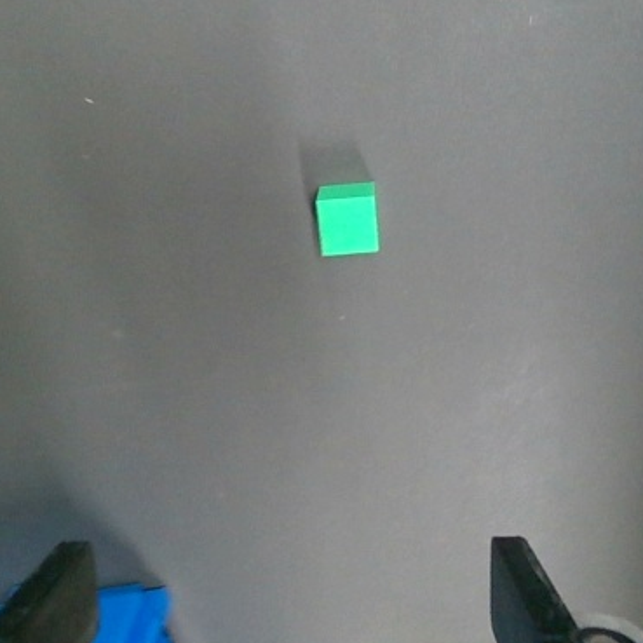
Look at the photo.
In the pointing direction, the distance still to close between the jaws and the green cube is 251 millimetres.
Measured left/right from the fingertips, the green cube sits 14 millimetres to the right.
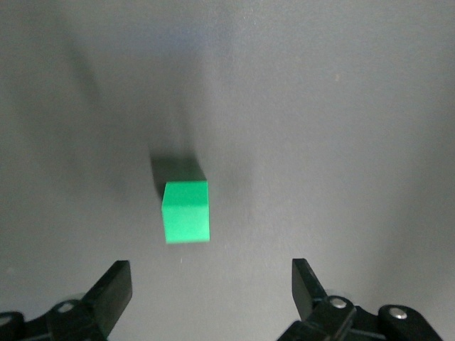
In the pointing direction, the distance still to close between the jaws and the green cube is 51 millimetres.
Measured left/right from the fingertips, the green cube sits 23 millimetres to the left.
